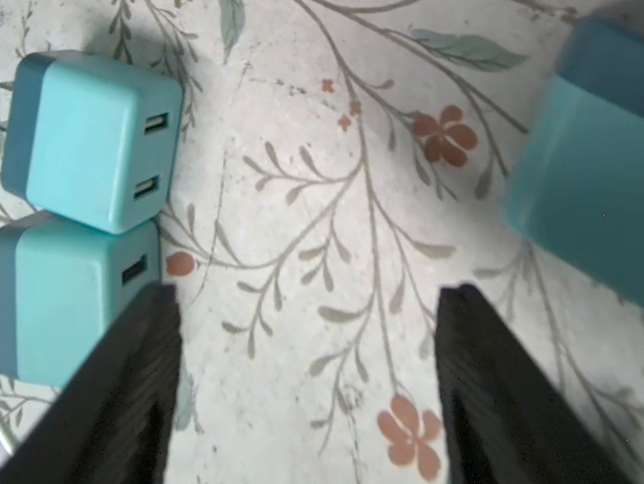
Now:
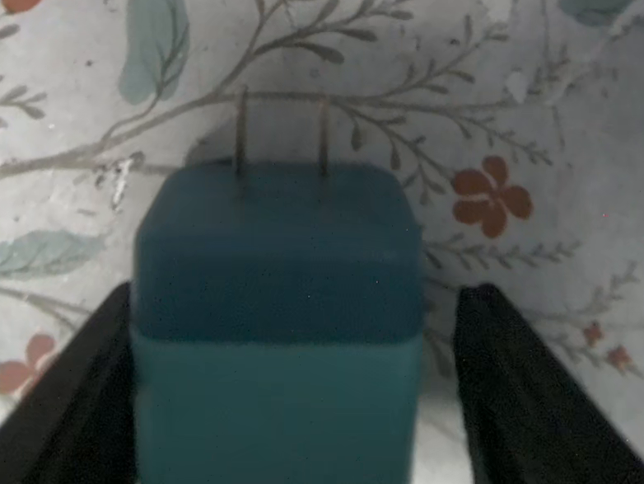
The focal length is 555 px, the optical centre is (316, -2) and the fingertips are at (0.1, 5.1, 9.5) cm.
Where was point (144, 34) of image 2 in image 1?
out of view
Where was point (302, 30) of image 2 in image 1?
out of view
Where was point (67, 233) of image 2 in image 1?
[499, 45]
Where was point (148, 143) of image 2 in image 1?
[582, 4]
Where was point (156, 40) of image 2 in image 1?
out of view
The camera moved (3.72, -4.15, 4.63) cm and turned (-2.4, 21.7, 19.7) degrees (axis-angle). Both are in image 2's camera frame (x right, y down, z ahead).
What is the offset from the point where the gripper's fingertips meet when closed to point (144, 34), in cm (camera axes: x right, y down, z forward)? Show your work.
In image 1: out of view, so can't triangulate
Depth by eye ≈ 9.9 cm
Right of the camera = (x - centre x) * depth / focal length = (144 - 316) * 9.9 / 555 = -3.1 cm
Down from the camera = (y - centre y) * depth / focal length = (34 - (-2)) * 9.9 / 555 = 0.6 cm
From the fingertips = (right, down, depth) - fingertips = (-3.1, 0.6, 9.9) - (0.1, 5.1, 9.5) = (-3.2, -4.5, 0.4) cm
Would closing now pinch that exact spot? no
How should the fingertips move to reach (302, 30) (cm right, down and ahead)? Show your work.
In image 1: out of view, so can't triangulate
Depth by eye ≈ 10.0 cm
Right of the camera = (x - centre x) * depth / focal length = (302 - 316) * 10.0 / 555 = -0.3 cm
Down from the camera = (y - centre y) * depth / focal length = (30 - (-2)) * 10.0 / 555 = 0.6 cm
From the fingertips = (right, down, depth) - fingertips = (-0.3, 0.6, 10.0) - (0.1, 5.1, 9.5) = (-0.4, -4.5, 0.5) cm
Would closing now pinch that exact spot? no
